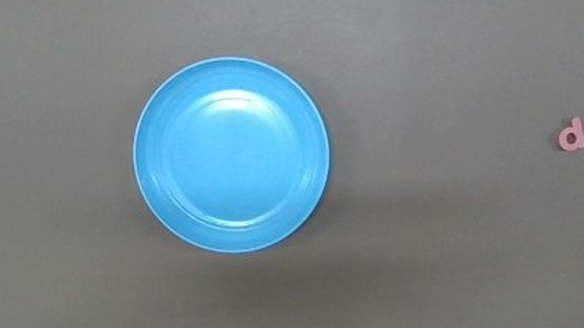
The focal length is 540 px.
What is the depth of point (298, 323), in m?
0.585
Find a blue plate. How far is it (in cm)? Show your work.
Location: (231, 157)
Edge pixels: (133, 155), (330, 155)
Size in pixels = 330 - 133 = 197 px
Actual size: about 19.8 cm
Depth = focal length * actual size / size in pixels = 540 * 19.8 / 197 = 54.3 cm
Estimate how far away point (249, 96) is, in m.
0.548
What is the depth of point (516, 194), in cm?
56.1
